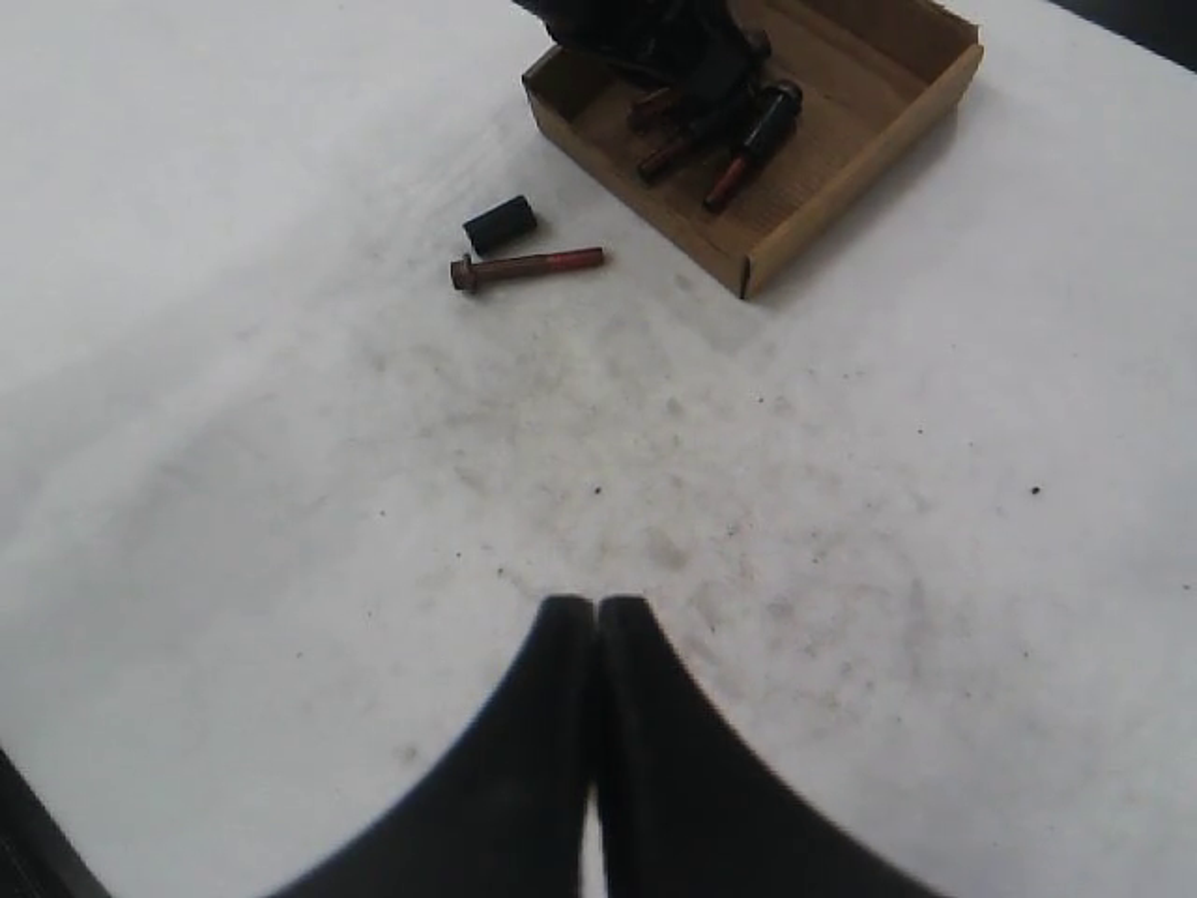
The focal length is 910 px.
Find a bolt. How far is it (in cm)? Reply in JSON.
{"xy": [530, 266], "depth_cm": 44.0}
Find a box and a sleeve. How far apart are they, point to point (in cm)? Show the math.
Box: at (853, 176), depth ≈ 40.4 cm
Sleeve: at (498, 225), depth ≈ 44.4 cm
Difference across the image ≈ 16.2 cm
Depth difference = 44.4 − 40.4 = 4.0 cm
Distance = √(difference across the image² + depth difference²) = √(16.2² + 4.0²) = 16.7 cm
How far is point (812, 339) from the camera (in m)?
0.42
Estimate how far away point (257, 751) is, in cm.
38.6
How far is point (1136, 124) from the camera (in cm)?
43.3
